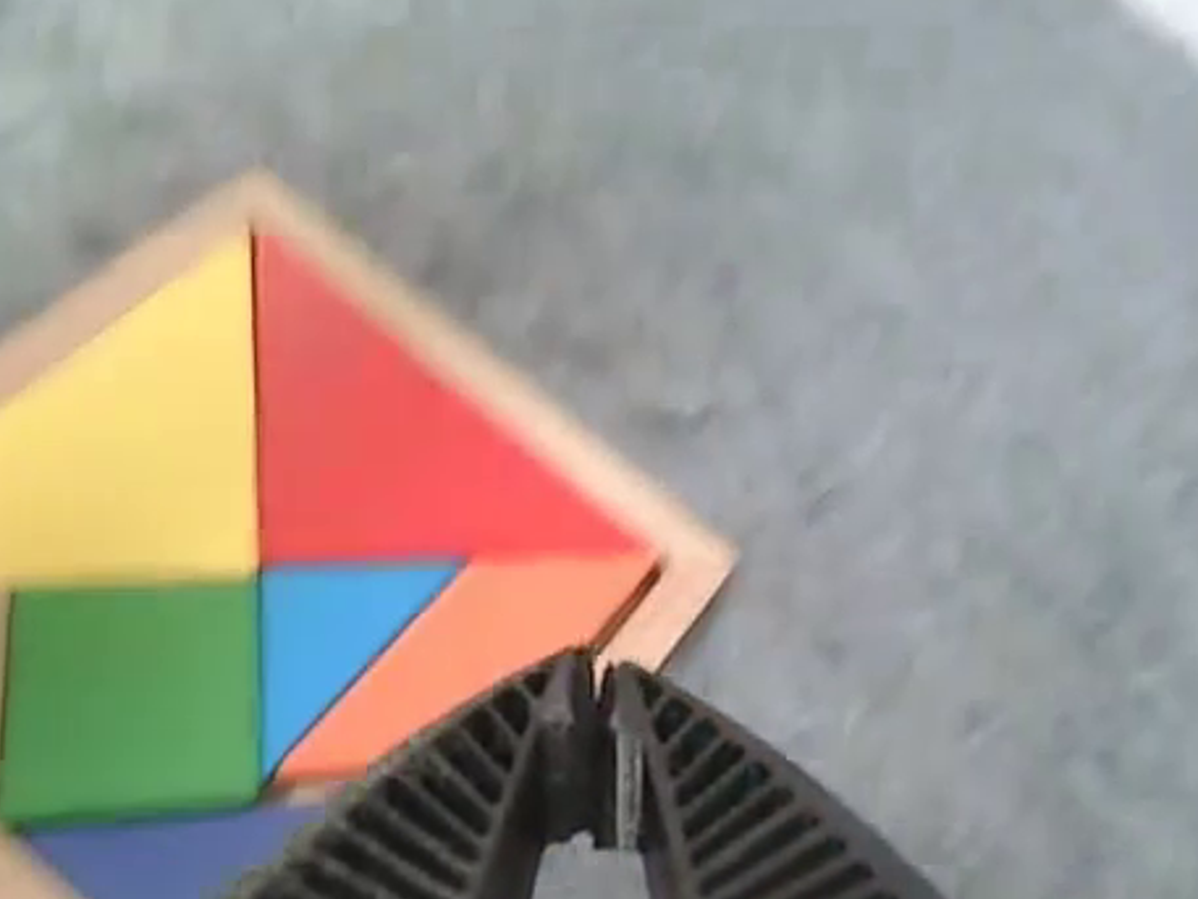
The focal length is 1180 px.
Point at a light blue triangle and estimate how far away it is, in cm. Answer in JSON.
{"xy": [326, 617], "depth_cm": 19.7}
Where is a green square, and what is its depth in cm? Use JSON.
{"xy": [132, 682], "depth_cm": 18.3}
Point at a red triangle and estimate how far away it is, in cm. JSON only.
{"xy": [384, 462], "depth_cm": 21.1}
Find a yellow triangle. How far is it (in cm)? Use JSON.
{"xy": [111, 473], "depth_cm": 19.6}
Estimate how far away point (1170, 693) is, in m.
0.256
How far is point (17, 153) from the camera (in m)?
0.225
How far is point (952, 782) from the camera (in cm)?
22.9
